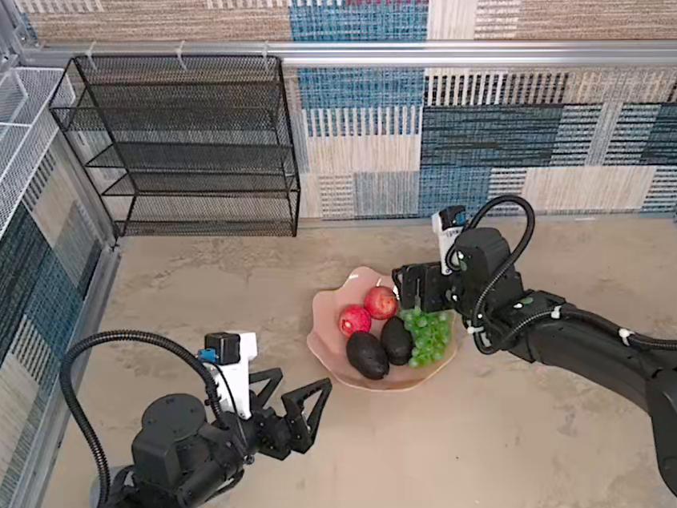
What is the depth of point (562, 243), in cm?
120.1
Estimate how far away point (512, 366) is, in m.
1.026
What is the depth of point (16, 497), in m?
0.945
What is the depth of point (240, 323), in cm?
109.1
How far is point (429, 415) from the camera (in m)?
0.959
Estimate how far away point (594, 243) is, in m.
1.204
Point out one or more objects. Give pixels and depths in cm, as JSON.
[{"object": "black wire shelf rack", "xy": [165, 146], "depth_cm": 112.4}]
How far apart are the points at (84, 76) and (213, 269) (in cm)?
39.6
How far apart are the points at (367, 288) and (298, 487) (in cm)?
35.2
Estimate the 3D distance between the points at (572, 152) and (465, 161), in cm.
20.3
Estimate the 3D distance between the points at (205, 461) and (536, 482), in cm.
52.2
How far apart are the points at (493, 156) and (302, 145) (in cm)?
36.3
